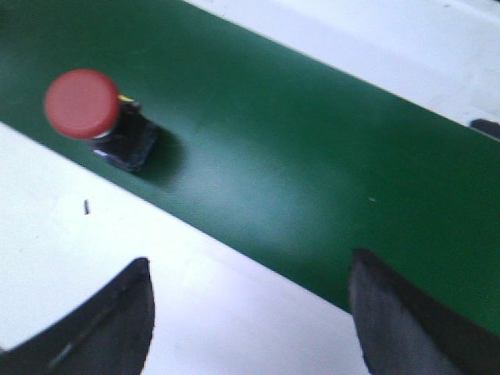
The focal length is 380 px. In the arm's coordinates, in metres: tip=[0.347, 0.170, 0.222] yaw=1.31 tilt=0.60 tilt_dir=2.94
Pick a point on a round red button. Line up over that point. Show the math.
Round red button: pixel (82, 101)
Where the gripper would land: (266, 276)
Gap right in the picture ~ -0.082 m
Gap up in the picture ~ 0.083 m
Picture right, in the arm's axes = (cos(yaw), sin(yaw)) = (cos(1.31), sin(1.31)) = (0.258, 0.966)
Picture up, in the arm's axes = (-sin(yaw), cos(yaw)) = (-0.966, 0.258)
Move = gap right * picture right + gap up * picture up = -0.082 * (0.258, 0.966) + 0.083 * (-0.966, 0.258) = (-0.101, -0.058) m
Target = tip + move = (0.347, 0.170) + (-0.101, -0.058) = (0.246, 0.112) m
Distance to move = sqrt((-0.101)**2 + (-0.058)**2) = 0.116 m
Lined up before moving (within 0.02 m)? 0.116 >= 0.02, so no
